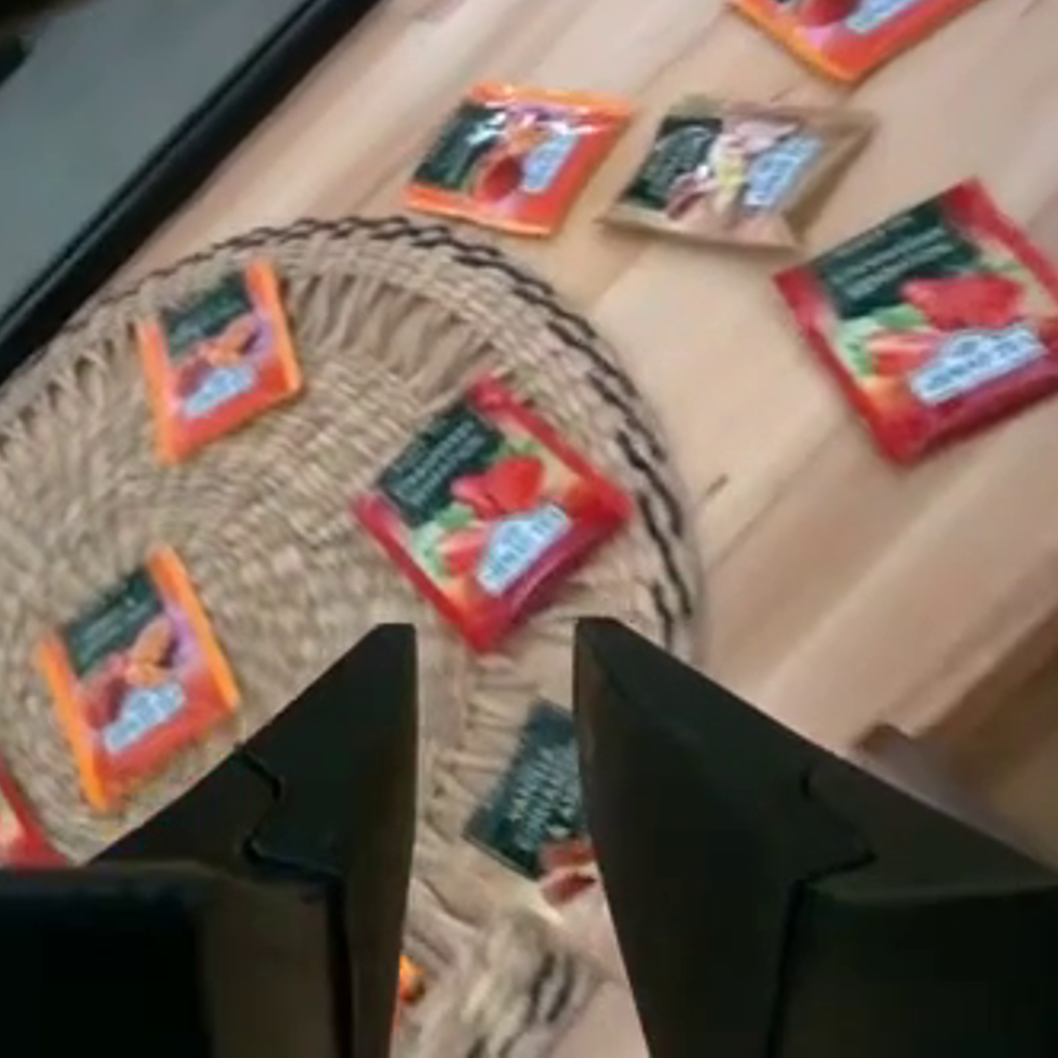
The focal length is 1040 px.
Edge to edge, how wide is the orange sachet at [218, 356]?
(A) 6.4 centimeters
(B) 12.7 centimeters
A
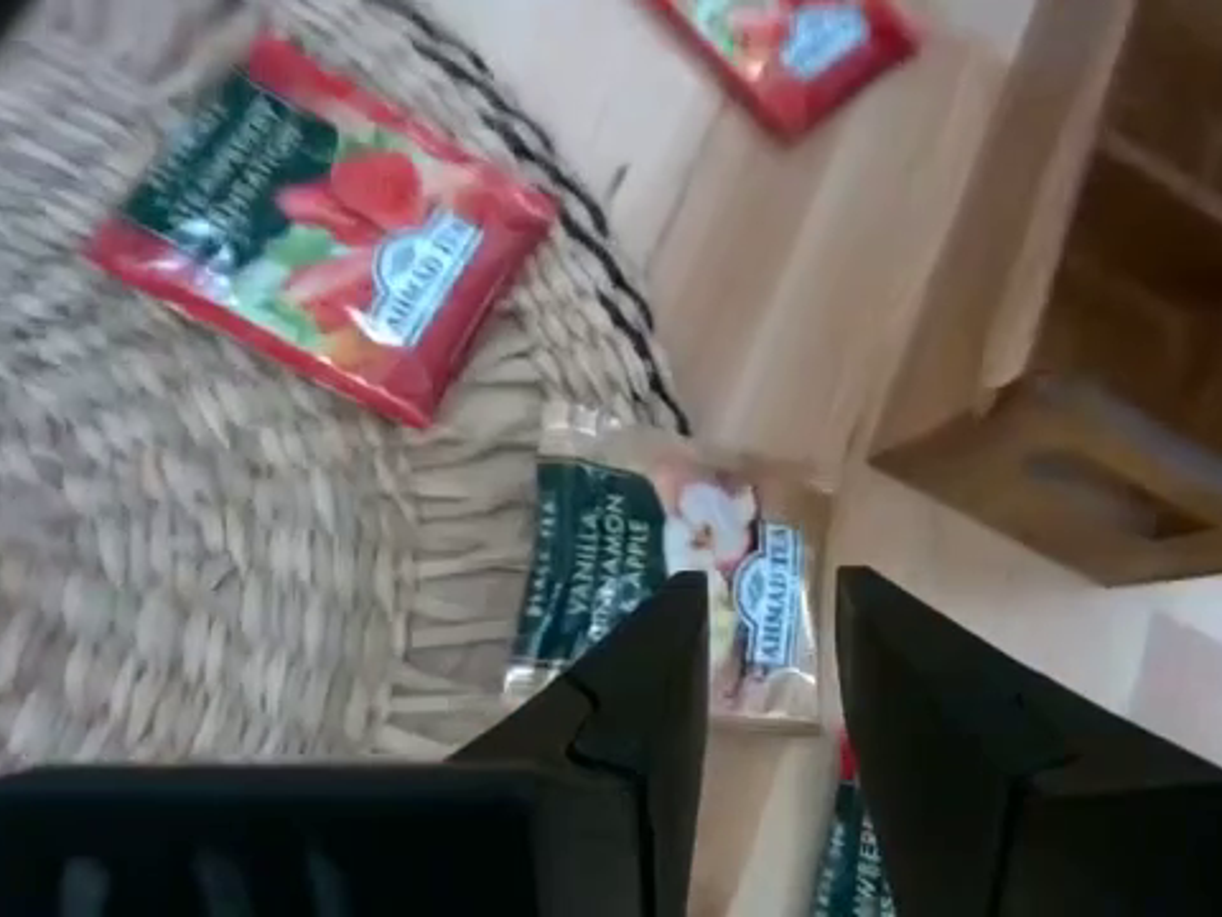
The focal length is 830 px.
Edge to edge, how wide is the red sachet at [327, 233]?
(A) 7.4 centimeters
(B) 15.8 centimeters
(C) 33.6 centimeters
A
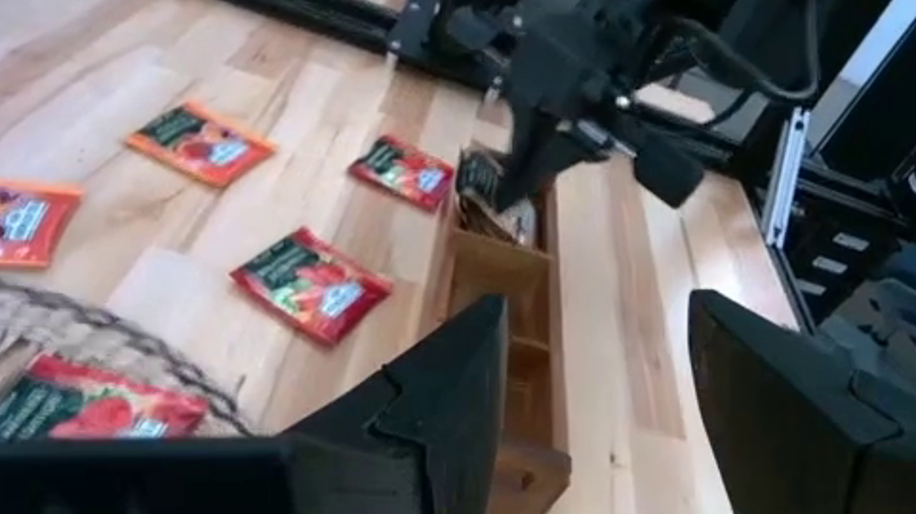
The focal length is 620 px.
Edge to edge, how wide is the red tea sachet at [307, 284]?
(A) 7.5 centimeters
(B) 12.5 centimeters
A
